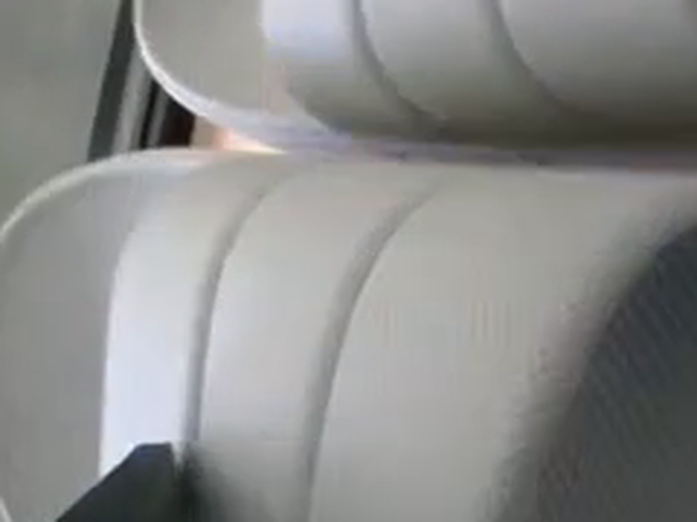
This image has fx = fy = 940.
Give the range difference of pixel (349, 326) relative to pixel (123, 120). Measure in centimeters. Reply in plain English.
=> Looks like -167.7 centimeters.
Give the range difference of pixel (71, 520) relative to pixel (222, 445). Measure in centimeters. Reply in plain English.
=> Looks like -2.4 centimeters.
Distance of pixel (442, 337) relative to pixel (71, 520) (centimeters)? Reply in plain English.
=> I get 3.7 centimeters.
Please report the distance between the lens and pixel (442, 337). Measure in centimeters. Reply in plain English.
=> It's roughly 8.9 centimeters from the lens.
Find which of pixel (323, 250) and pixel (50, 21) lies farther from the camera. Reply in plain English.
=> It would be pixel (50, 21).
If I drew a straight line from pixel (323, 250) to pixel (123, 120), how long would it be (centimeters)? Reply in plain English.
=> Straight line: 174.6 centimeters.
